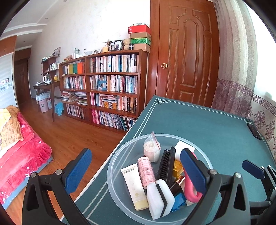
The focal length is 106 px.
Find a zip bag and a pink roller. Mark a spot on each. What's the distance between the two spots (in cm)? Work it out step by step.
Zip bag: pixel (151, 149), depth: about 21.7 cm
Pink roller: pixel (146, 171), depth: about 18.5 cm
Gap across the image: about 3.9 cm
Depth gap = 21.7 - 18.5 = 3.2 cm
Total distance = sqrt(gap across the image^2 + depth gap^2) = sqrt(3.9^2 + 3.2^2) = 5.0 cm
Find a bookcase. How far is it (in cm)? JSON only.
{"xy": [107, 83], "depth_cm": 128.4}
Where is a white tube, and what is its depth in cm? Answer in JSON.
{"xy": [134, 187], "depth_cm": 16.1}
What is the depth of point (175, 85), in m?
1.141
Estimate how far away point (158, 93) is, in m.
1.268
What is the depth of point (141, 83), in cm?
112.6
